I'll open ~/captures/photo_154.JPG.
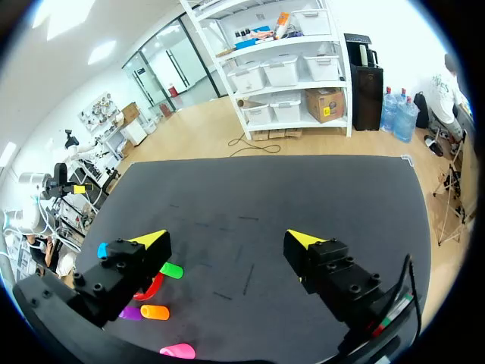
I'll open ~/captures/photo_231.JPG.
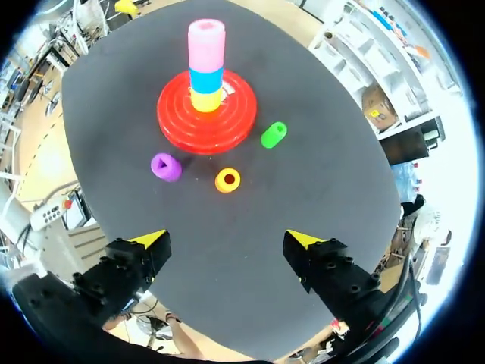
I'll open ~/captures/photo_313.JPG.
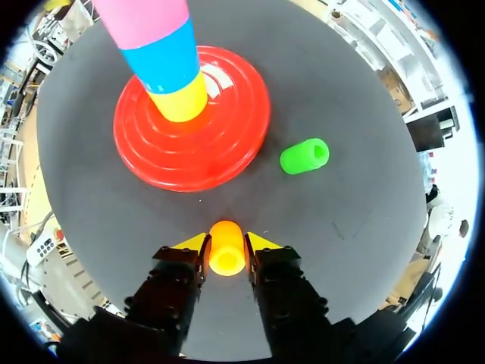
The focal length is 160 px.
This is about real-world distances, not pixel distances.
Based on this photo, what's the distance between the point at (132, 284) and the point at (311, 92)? 0.34 m
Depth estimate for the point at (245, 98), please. 0.14 m
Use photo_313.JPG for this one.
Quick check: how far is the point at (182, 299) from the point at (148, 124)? 0.14 m
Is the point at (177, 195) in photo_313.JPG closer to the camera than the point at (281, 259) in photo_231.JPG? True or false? True
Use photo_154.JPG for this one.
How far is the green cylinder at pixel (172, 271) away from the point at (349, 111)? 1.53 m
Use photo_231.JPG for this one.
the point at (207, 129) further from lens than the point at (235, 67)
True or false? False
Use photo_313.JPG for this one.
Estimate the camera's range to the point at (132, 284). 0.15 m
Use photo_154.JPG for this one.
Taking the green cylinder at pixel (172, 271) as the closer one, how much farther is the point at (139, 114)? 3.19 m
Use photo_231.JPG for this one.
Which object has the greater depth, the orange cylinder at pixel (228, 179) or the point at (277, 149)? The point at (277, 149)
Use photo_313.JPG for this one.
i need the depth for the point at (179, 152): 0.13 m
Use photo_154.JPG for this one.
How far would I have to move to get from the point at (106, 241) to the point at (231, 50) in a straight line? 1.51 m
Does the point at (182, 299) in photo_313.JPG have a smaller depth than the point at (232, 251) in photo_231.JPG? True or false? True
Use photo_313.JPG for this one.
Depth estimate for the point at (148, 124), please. 0.13 m
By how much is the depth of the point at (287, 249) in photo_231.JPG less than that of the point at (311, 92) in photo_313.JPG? 0.07 m
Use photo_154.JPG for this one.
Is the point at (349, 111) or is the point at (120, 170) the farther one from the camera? The point at (120, 170)
